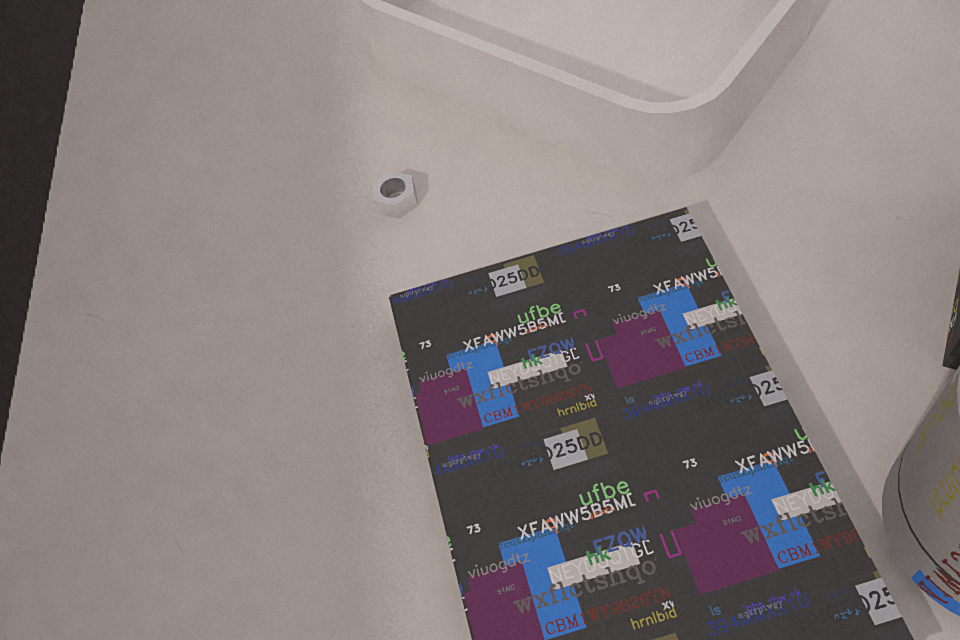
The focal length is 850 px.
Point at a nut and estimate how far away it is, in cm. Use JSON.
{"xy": [393, 186], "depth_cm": 41.4}
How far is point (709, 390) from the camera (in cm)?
31.5
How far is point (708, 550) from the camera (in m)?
0.284
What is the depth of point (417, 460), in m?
0.340
